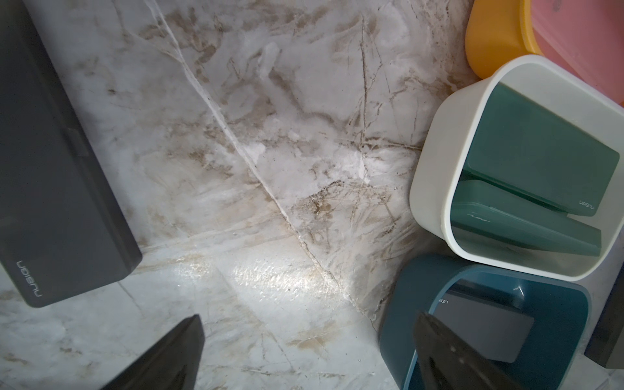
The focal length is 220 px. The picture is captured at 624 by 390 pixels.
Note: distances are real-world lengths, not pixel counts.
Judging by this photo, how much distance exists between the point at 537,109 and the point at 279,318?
0.308 m

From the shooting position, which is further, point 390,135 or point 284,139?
point 390,135

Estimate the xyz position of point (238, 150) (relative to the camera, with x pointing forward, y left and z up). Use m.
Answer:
(0.195, 0.062, 0.043)

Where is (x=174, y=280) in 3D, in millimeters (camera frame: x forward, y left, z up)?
(201, 123, -66)

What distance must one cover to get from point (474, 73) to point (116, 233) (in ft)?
1.208

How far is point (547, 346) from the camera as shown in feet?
0.937

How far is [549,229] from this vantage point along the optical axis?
0.205m

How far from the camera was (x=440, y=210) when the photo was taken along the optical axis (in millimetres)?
185

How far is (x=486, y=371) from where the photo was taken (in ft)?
0.205

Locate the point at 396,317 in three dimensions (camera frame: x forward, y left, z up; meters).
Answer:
(0.237, -0.096, -0.116)

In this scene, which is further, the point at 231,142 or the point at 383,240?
the point at 383,240

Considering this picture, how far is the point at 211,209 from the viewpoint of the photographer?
0.198 meters

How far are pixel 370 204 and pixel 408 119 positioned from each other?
9.2 centimetres

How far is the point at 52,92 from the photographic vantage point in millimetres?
146

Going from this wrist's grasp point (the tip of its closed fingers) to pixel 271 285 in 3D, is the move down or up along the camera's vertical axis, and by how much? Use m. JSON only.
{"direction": "down", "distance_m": 0.029}

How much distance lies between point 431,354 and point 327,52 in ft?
0.712

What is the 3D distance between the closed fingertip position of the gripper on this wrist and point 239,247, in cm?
13.3

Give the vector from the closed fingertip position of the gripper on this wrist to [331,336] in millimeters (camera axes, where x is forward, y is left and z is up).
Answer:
(160, -27, -95)

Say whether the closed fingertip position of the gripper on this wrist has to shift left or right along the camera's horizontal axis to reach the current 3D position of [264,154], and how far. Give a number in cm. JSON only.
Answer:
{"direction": "left", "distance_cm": 4.0}

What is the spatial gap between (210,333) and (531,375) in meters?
0.413

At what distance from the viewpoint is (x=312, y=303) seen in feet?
0.791

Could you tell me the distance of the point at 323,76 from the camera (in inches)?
7.94

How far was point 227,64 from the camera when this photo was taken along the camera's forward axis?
7.14 inches

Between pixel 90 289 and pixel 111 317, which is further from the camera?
pixel 111 317

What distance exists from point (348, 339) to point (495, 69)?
0.306 metres
